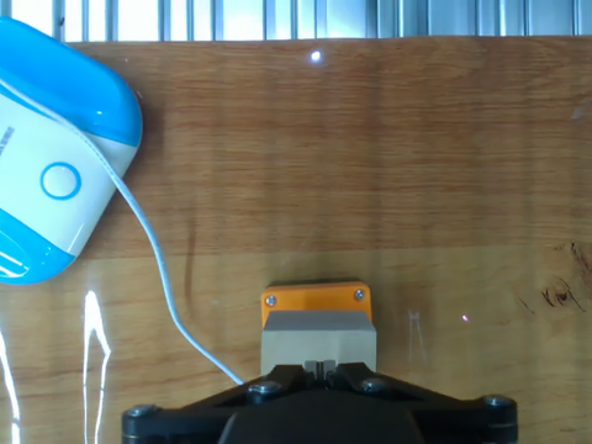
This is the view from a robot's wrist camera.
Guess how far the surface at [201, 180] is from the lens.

0.426 m

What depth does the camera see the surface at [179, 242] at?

0.426 m

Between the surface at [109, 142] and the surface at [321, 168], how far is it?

0.153 m

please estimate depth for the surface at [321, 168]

0.424 m

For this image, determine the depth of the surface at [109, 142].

0.401 m

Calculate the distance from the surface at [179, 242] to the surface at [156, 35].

0.158 m

